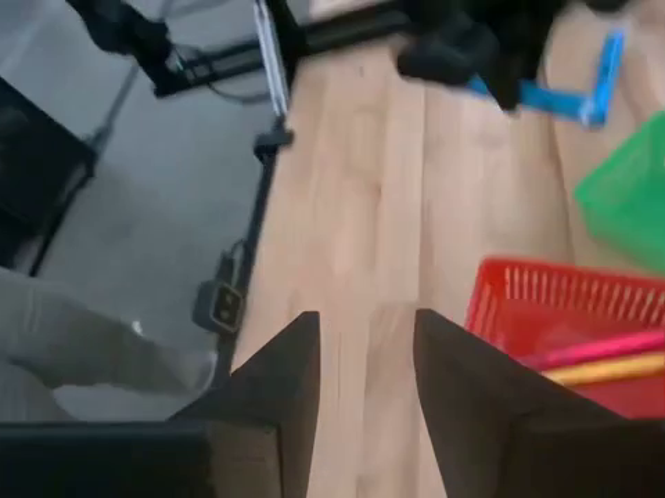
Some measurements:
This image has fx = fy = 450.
At what distance from the camera does the spot at column 68, row 158 appear?
Options: 223.1 cm | 426.9 cm
223.1 cm
Looking at this photo, what's the depth of the spot at column 527, row 22?
Options: 17.1 cm | 27.9 cm
27.9 cm
Straight-line distance, the spot at column 68, row 158 to the spot at column 377, row 33?
Options: 48.1 cm | 100.9 cm | 211.6 cm
211.6 cm
Which of the spot at column 435, row 408 and the spot at column 341, row 127 is at the greater distance from the camera?
Options: the spot at column 341, row 127 | the spot at column 435, row 408
the spot at column 341, row 127
Work out how far the spot at column 377, row 33 is from the camera's viewpoint.
Options: 15.0 cm | 134.4 cm | 31.2 cm | 64.7 cm
64.7 cm
